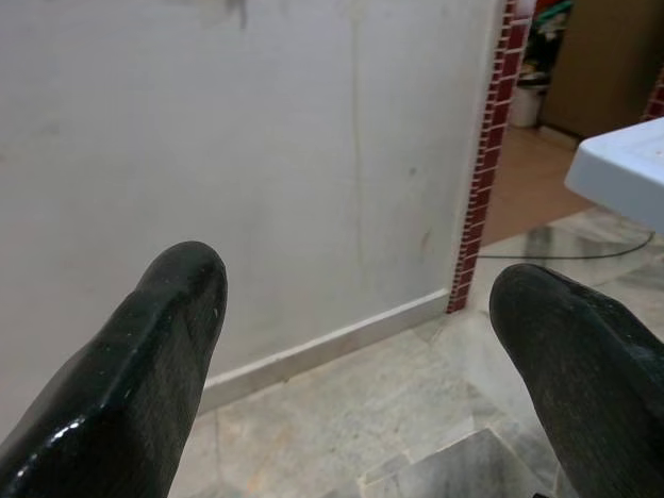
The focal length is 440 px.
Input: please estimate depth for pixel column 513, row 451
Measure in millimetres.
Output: Roughly 925 millimetres.
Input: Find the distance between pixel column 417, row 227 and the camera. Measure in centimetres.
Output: Roughly 103.9 centimetres.
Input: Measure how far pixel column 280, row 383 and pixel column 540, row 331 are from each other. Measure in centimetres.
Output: Roughly 106.8 centimetres.
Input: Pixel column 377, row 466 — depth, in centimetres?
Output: Roughly 91.1 centimetres.
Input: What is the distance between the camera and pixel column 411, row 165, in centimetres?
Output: Roughly 93.1 centimetres.
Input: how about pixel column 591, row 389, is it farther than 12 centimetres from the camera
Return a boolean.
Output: False
